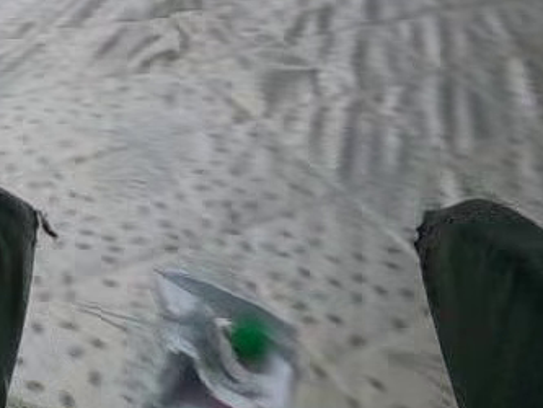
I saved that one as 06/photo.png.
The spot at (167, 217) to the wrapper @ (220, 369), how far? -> 0.115m
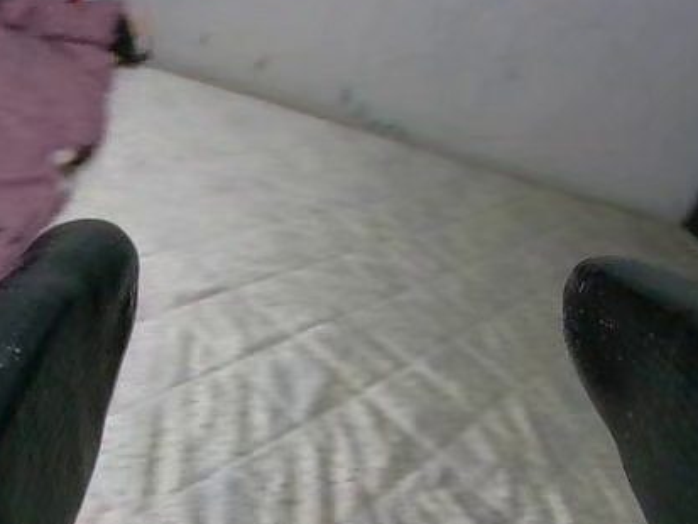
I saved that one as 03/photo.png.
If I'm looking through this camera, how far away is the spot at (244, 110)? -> Somewhere near 1.203m.
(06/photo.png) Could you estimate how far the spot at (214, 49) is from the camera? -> Somewhere near 0.559m.
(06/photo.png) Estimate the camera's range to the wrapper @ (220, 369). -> Approximately 0.303m.
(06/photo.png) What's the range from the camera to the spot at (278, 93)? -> Close to 0.515m.
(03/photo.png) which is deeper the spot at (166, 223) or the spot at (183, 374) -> The spot at (166, 223) is further.
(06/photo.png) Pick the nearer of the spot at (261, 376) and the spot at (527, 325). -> The spot at (527, 325) sits closer.
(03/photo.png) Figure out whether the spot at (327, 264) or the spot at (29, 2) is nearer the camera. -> I'd say the spot at (327, 264).
